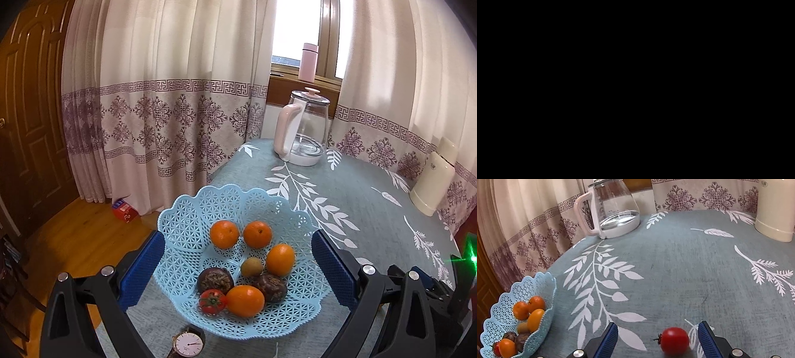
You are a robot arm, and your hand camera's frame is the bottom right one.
1. What's the minimum gripper opening that fits around the red tomato at 674,340? I need it in cm.
3 centimetres
2. Could you estimate how far the basket at 540,331 is from the camera? I need it in cm.
13 centimetres
